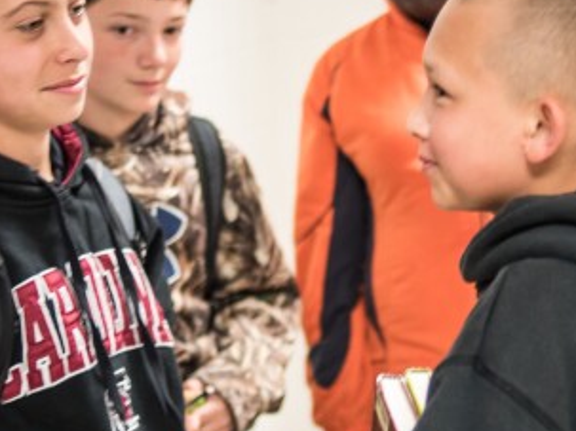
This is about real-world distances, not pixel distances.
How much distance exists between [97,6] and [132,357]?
23.2 inches

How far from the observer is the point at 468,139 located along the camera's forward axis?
1253 mm

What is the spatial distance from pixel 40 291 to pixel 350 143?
2.61ft

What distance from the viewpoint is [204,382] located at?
2.03 meters

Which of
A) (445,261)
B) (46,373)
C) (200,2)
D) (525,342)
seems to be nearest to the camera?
(525,342)

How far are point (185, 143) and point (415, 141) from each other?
0.35 m

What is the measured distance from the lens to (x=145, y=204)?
2.03m

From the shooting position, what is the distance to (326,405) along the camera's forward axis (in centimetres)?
228

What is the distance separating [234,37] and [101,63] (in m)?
1.80

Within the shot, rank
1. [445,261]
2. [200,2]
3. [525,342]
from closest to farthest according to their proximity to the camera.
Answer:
[525,342] < [445,261] < [200,2]

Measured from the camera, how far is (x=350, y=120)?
2200mm

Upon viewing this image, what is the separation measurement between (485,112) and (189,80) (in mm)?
2147

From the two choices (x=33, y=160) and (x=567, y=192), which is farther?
(x=33, y=160)

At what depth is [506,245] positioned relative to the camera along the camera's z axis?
1.18 metres

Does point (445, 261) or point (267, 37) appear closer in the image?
point (445, 261)

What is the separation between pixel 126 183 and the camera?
6.61 feet

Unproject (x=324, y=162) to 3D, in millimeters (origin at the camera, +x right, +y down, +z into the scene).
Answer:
(58, -85, 2236)

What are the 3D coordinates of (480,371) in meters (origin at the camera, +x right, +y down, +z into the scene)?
(0.16, 0.13, 1.12)

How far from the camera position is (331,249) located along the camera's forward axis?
224 centimetres

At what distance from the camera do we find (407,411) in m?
1.32

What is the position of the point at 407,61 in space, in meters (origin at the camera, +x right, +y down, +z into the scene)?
(0.19, -0.24, 2.21)

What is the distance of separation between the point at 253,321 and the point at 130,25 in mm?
489

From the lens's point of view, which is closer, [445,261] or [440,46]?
[440,46]
